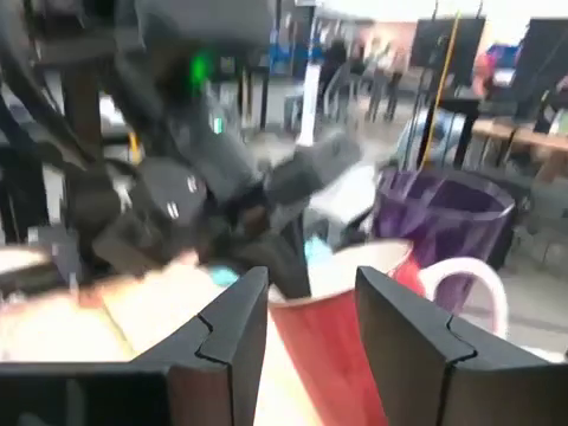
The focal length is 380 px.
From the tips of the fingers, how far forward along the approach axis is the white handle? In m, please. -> 0.115
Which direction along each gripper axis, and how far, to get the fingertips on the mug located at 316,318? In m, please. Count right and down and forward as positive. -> 0.008, 0.066, 0.074
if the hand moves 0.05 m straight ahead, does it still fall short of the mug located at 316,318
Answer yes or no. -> yes
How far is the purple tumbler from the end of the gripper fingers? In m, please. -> 0.234
